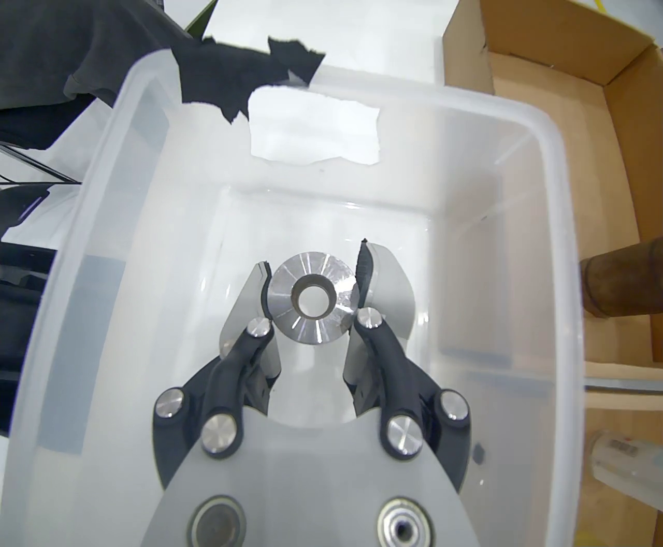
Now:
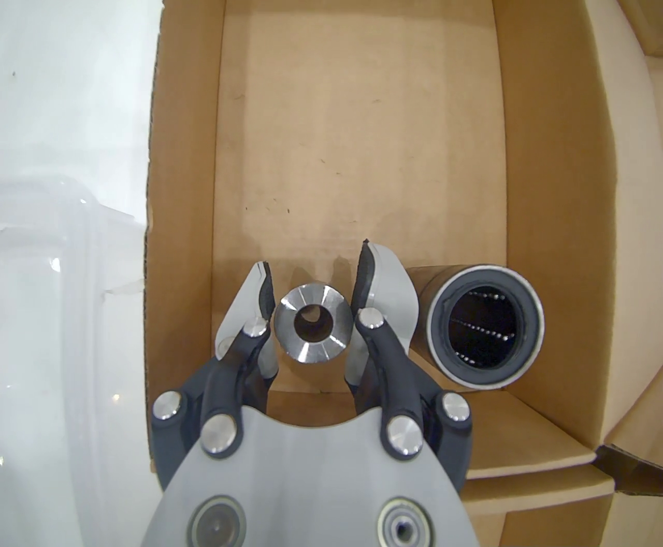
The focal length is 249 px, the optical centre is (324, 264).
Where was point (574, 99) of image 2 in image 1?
out of view
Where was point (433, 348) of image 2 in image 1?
on the gripper
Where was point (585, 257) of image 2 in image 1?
out of view
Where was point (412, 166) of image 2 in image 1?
[580, 186]
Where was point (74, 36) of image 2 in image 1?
[323, 50]
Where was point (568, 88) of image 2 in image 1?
out of view
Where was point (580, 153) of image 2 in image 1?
out of view
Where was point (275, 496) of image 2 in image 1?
on the gripper
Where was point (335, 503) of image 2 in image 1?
on the gripper
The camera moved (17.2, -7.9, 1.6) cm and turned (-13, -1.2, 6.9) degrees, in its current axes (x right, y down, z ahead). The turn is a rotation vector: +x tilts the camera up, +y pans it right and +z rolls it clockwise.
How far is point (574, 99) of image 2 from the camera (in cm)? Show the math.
Match in image 1: out of view, so can't triangulate
Depth by eye: about 12.0 cm
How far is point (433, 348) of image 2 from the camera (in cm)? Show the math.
Match in image 1: it moves with the camera, so can't triangulate
Depth by eye: about 9.7 cm
